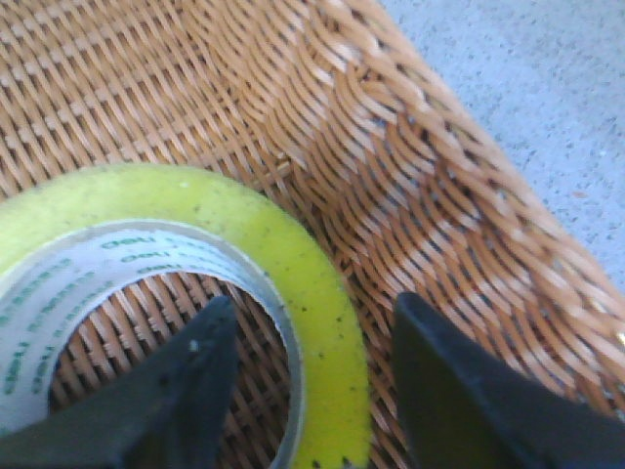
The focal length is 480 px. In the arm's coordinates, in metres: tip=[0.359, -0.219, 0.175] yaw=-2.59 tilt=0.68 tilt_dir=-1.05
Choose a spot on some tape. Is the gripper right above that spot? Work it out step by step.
Tape: pixel (101, 229)
Where the gripper would land: (311, 351)
Offset right in the picture ~ -0.053 m
Offset up in the picture ~ 0.028 m
Picture right, in the arm's axes = (cos(yaw), sin(yaw)) = (cos(-2.59), sin(-2.59)) = (-0.852, -0.524)
Picture up, in the arm's axes = (-sin(yaw), cos(yaw)) = (0.524, -0.852)
Move = offset right * picture right + offset up * picture up = -0.053 * (-0.852, -0.524) + 0.028 * (0.524, -0.852) = (0.060, 0.004) m
Goal = tip + move = (0.359, -0.219) + (0.060, 0.004) = (0.419, -0.215) m
Distance to move = sqrt(0.060**2 + 0.004**2) = 0.060 m
Lined up (within 0.02 m)? 0.060 >= 0.02, so no
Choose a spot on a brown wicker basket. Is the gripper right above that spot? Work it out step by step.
Brown wicker basket: pixel (305, 100)
Where the gripper would land: (311, 351)
Offset right in the picture ~ -0.003 m
Offset up in the picture ~ 0.083 m
Picture right, in the arm's axes = (cos(yaw), sin(yaw)) = (cos(-2.59), sin(-2.59)) = (-0.852, -0.524)
Picture up, in the arm's axes = (-sin(yaw), cos(yaw)) = (0.524, -0.852)
Move = offset right * picture right + offset up * picture up = -0.003 * (-0.852, -0.524) + 0.083 * (0.524, -0.852) = (0.046, -0.069) m
Goal = tip + move = (0.359, -0.219) + (0.046, -0.069) = (0.405, -0.288) m
Distance to move = sqrt(0.046**2 + (-0.069)**2) = 0.083 m
Lined up (within 0.02 m)? 0.083 >= 0.02, so no
